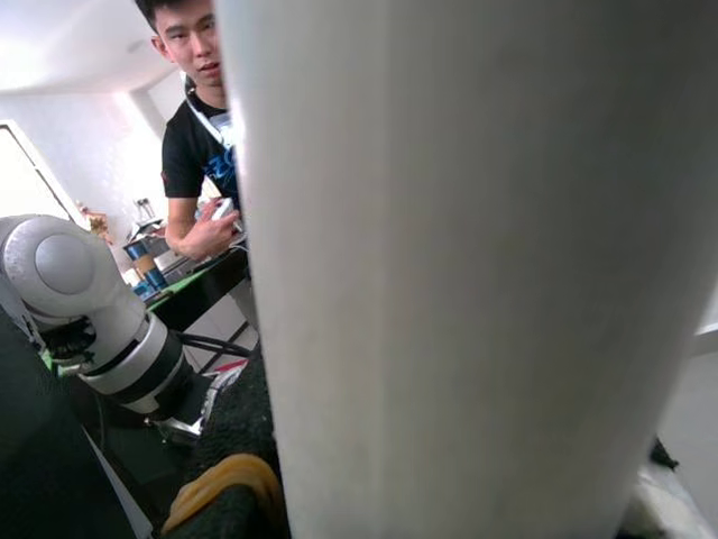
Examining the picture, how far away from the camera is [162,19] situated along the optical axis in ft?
2.93

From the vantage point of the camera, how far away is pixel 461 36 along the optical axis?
0.113ft

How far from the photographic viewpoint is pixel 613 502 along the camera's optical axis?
51 millimetres

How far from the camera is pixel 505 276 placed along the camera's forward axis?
1.57 inches

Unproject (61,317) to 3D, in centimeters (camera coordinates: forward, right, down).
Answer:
(27.0, -17.8, 3.3)

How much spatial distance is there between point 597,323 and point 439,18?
2.9 centimetres

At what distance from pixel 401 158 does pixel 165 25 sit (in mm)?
1049

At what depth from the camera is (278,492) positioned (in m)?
0.07

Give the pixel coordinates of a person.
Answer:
(201, 156)

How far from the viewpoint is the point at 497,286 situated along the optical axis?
41 mm

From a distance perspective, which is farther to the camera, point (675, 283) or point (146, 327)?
point (146, 327)

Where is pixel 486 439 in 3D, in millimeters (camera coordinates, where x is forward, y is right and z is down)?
(46, 13, 18)

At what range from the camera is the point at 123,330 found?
12.34 inches

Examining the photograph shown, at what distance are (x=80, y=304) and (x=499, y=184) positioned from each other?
12.02 inches

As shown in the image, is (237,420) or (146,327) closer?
(237,420)

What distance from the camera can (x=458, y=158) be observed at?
0.04m
